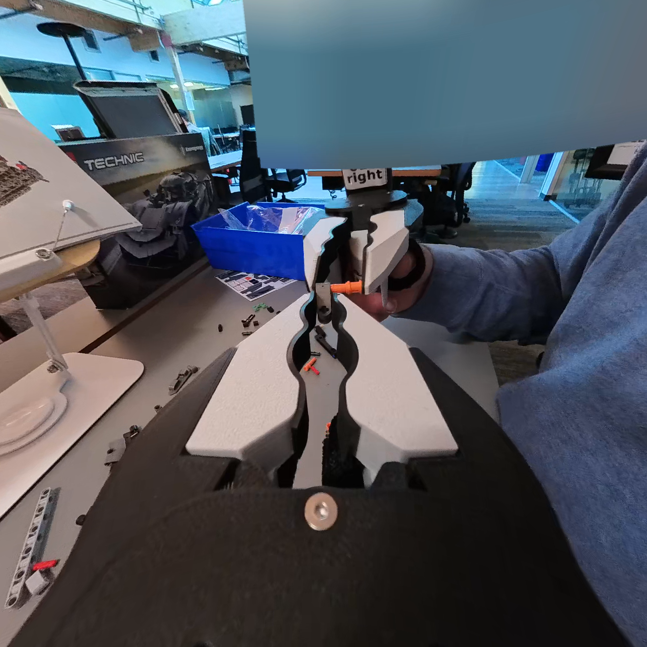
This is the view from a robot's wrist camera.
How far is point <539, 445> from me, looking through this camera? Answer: 8.5 inches
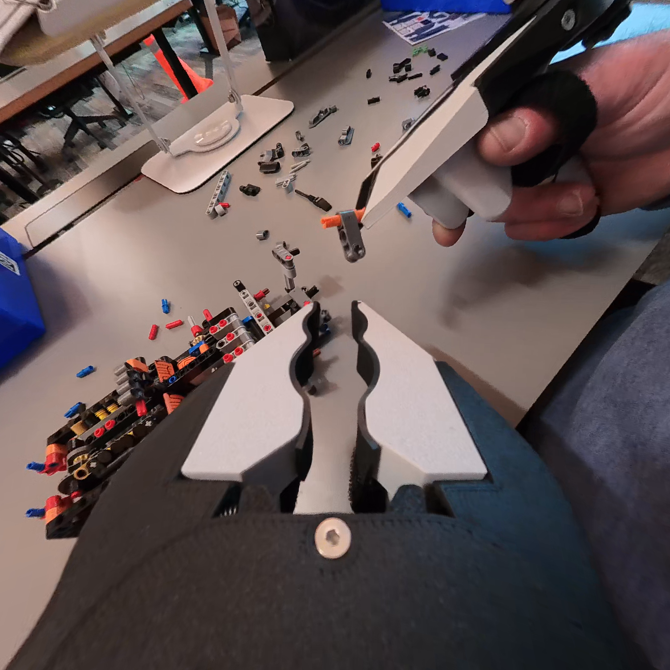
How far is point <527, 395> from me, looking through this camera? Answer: 6.8 inches
